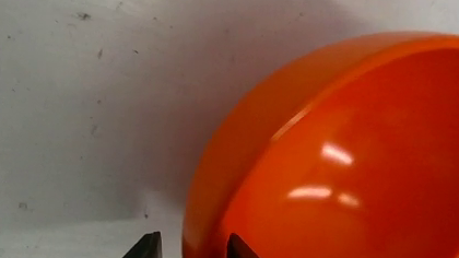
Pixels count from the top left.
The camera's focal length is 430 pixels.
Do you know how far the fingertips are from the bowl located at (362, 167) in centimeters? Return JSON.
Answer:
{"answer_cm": 7.1}
